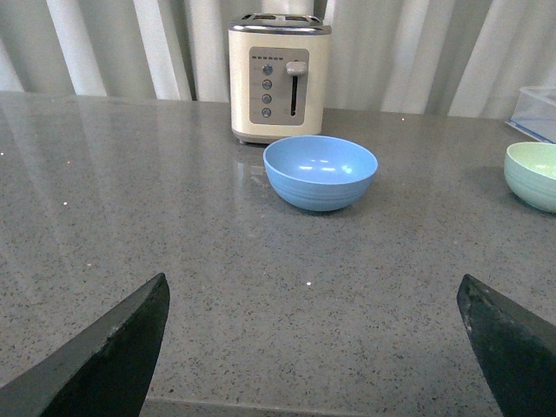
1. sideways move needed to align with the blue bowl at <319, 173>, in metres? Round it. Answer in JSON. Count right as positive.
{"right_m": 0.05}
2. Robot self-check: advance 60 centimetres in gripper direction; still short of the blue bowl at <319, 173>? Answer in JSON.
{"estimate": false}
